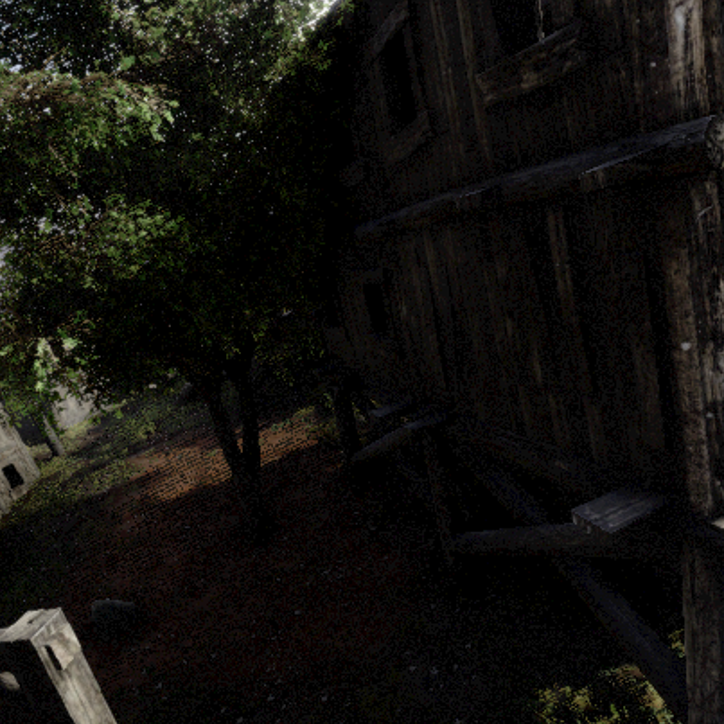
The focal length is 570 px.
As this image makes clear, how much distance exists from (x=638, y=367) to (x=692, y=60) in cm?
210

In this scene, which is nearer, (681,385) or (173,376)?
(681,385)

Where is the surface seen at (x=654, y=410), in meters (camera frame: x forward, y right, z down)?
(4.92, 2.29, 0.43)

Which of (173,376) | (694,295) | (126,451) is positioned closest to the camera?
(694,295)

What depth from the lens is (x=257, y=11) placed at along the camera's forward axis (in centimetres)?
852

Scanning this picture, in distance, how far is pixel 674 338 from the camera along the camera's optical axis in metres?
4.59

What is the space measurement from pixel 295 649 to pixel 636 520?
641 cm

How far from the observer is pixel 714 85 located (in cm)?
437

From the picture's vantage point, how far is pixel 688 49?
4.18m

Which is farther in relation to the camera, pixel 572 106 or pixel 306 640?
pixel 306 640

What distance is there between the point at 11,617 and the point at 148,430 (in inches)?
412

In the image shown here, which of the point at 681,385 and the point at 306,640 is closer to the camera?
the point at 681,385

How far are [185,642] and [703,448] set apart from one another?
9.01m

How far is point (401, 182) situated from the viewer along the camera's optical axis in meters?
7.96

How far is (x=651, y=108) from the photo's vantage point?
14.2 ft

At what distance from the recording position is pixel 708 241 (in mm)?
4381

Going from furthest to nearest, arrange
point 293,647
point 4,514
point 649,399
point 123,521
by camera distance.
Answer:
1. point 4,514
2. point 123,521
3. point 293,647
4. point 649,399

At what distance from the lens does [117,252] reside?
6.63m

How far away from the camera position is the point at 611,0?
443 centimetres

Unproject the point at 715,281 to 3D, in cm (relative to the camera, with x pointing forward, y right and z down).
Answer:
(443, 241, -51)

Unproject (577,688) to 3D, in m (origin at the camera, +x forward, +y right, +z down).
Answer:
(7.30, 2.70, 4.21)

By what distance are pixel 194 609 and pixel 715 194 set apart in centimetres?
1041

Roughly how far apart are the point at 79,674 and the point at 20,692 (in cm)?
52
